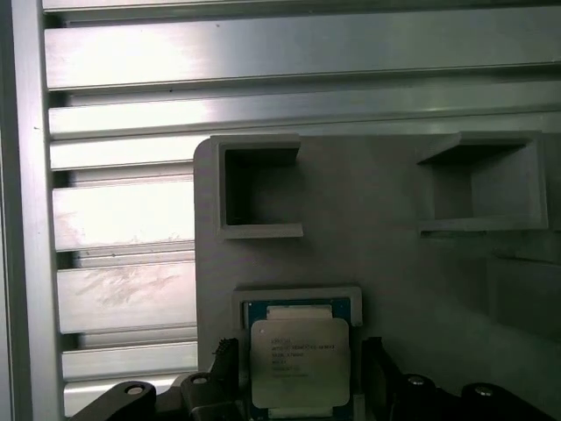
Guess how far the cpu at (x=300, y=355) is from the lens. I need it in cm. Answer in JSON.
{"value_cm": 14.8}

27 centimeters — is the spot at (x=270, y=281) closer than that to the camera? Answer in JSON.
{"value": true}

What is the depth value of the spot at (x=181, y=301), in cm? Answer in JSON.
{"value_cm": 17.0}

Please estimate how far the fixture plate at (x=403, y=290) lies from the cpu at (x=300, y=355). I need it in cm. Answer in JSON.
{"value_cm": 5.9}

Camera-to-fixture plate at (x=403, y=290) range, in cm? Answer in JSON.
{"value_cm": 16.7}

